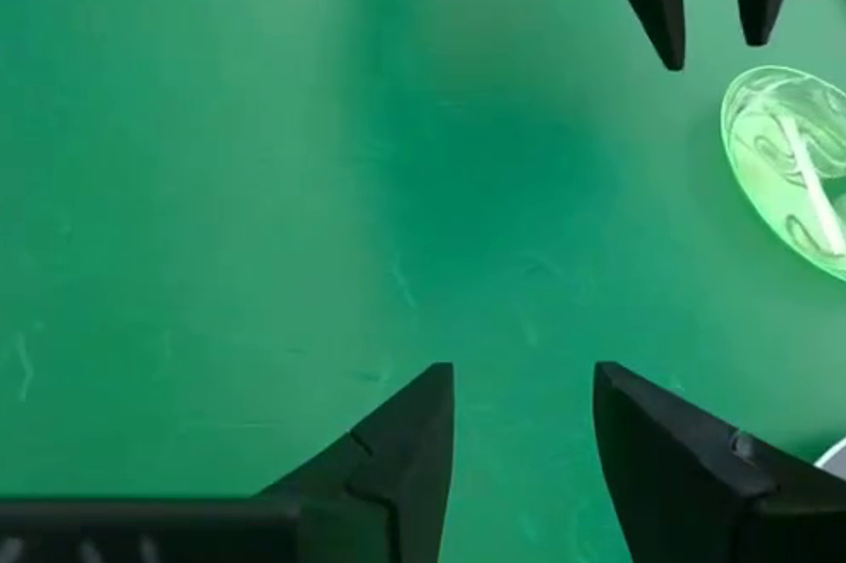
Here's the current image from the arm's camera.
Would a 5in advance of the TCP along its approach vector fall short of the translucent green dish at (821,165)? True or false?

True

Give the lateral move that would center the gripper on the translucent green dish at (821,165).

Right 8.1in

